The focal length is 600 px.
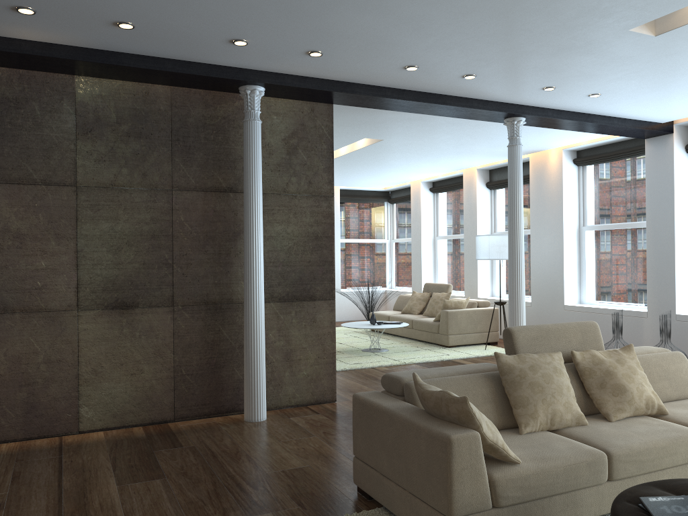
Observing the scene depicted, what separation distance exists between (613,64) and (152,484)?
477 centimetres

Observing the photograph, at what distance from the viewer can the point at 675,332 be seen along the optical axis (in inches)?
287

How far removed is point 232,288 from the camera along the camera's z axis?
5365mm

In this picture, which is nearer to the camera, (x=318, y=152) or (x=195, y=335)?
(x=195, y=335)

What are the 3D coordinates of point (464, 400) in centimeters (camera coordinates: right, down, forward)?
(56, 66, 275)

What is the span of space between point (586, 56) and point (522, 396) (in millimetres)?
2911

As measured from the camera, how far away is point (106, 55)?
4.52 meters

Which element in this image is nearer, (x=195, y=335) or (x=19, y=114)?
(x=19, y=114)

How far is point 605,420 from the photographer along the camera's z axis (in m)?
3.62

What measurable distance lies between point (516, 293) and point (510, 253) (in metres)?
0.44

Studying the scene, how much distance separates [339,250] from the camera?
43.6 feet

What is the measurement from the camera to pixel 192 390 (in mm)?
5207

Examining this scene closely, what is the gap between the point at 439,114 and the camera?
6.23 metres

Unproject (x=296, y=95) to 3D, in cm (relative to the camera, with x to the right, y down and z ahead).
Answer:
(-43, -149, 546)

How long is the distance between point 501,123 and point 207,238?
12.8ft

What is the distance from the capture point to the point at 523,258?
253 inches

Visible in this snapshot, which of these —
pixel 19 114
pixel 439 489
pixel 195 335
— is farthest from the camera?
pixel 195 335

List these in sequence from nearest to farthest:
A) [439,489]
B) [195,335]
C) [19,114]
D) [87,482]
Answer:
[439,489] < [87,482] < [19,114] < [195,335]

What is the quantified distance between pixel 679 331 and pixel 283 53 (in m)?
5.81

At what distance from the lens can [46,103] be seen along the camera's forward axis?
4.73 metres

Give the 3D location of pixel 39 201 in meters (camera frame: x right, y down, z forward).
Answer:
(-2.40, -0.45, 4.71)

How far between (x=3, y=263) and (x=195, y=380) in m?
1.79

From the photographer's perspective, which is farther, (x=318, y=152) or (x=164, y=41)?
(x=318, y=152)
